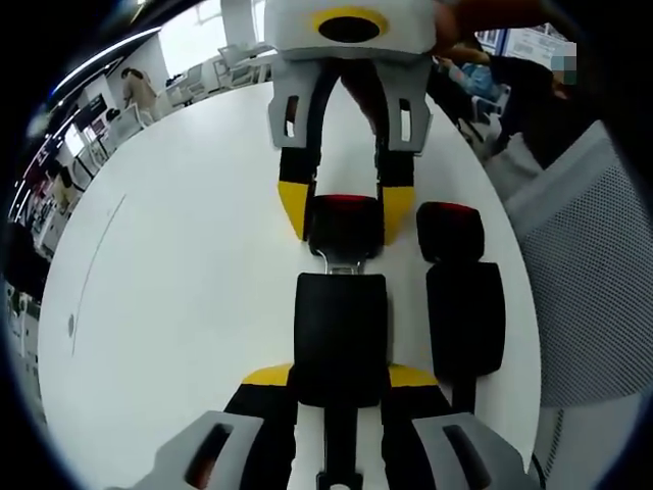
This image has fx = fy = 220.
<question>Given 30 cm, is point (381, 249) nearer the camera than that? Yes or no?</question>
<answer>Yes</answer>
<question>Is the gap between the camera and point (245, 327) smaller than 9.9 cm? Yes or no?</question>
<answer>No</answer>
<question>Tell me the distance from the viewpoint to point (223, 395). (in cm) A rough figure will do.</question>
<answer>12 cm</answer>
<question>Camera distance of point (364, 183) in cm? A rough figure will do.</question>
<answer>20 cm</answer>
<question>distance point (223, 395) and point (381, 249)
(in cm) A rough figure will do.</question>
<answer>17 cm</answer>
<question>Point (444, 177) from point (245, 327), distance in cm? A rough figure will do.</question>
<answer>25 cm</answer>
